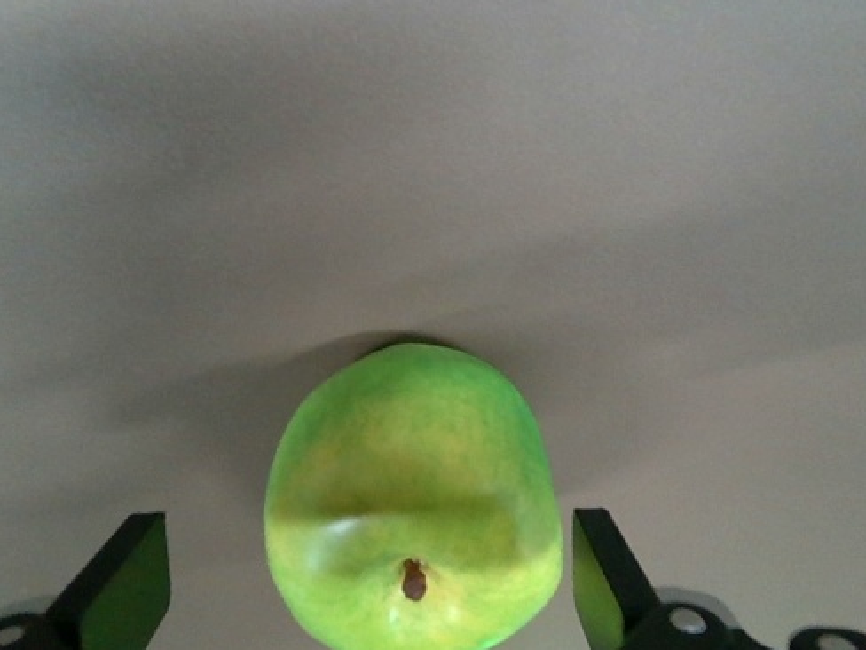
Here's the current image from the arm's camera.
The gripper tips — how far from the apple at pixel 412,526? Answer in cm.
approximately 1.4 cm
